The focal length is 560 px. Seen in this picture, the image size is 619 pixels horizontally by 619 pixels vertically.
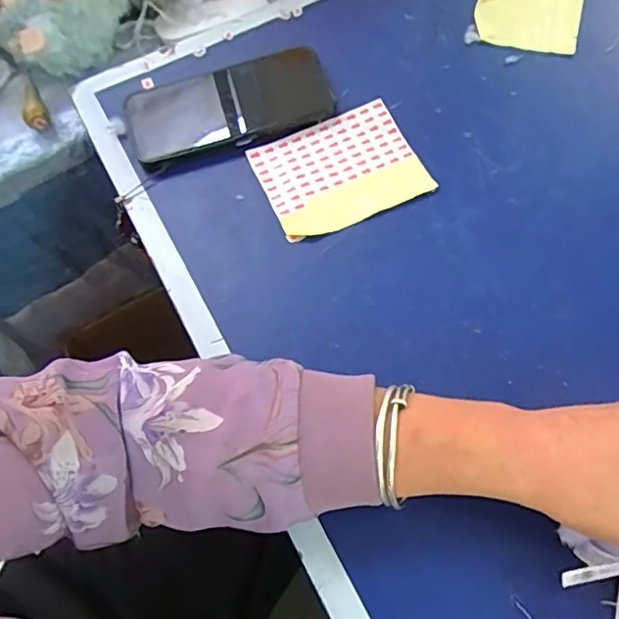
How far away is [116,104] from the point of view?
0.49 metres

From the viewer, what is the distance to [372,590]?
1.009ft

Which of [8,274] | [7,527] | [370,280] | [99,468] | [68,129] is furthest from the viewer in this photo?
[8,274]

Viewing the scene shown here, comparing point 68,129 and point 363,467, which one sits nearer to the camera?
point 363,467

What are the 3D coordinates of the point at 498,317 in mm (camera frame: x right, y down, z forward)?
(129, 6, 373)

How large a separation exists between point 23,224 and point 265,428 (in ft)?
1.27

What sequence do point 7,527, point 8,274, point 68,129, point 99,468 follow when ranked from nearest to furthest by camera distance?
point 7,527 < point 99,468 < point 68,129 < point 8,274

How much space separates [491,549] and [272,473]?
0.13 meters

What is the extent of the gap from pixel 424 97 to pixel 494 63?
0.08 meters

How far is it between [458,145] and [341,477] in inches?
11.23

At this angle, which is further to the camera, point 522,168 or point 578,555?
point 522,168

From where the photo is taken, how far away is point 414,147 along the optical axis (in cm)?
44.6

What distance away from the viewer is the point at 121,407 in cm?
29.6

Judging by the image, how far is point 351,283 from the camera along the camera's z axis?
0.40 m

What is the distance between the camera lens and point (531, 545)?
0.30 m

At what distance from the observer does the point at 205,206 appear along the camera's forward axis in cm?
43.9

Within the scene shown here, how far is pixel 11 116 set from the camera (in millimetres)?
530

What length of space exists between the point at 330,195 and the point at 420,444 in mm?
229

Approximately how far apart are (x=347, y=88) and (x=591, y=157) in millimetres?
204

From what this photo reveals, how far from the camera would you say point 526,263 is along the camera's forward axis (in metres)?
0.39

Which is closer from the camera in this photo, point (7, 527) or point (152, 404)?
point (7, 527)

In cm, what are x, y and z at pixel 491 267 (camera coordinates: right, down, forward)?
(13.0, -2.9, 39.2)

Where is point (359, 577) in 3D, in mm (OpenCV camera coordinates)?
(29, 153, 310)
